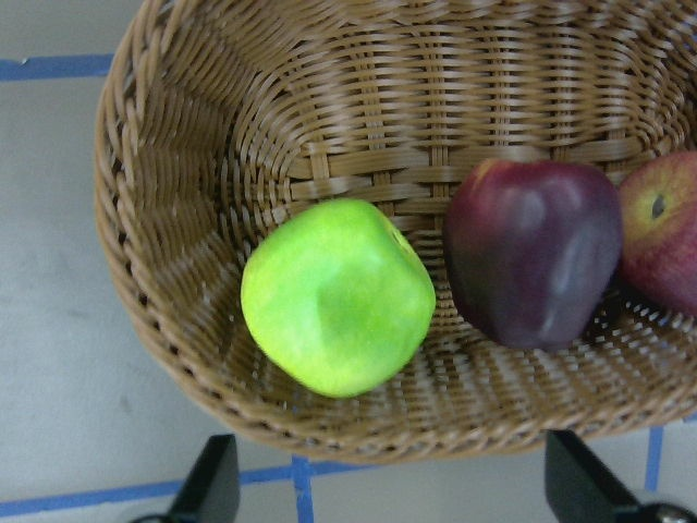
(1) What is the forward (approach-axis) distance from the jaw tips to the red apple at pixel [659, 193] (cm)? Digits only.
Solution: 8.6
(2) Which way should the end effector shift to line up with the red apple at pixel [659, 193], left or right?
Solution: right
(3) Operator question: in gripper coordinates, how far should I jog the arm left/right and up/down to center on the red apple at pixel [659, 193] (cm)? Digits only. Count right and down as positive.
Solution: [13.5, -8.3]
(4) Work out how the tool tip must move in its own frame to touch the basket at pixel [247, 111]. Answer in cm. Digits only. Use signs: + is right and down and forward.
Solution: [-6.3, -12.4, 9.8]
